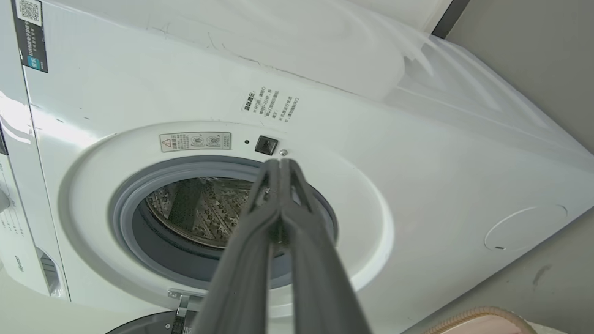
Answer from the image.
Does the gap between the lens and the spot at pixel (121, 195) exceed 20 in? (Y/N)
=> N
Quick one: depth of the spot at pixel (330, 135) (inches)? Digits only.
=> 12
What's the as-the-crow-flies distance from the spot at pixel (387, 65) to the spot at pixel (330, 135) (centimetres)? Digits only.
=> 16
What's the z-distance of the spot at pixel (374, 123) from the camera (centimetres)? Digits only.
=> 31
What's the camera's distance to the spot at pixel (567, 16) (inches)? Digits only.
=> 21
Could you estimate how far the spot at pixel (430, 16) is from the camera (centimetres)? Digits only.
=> 80
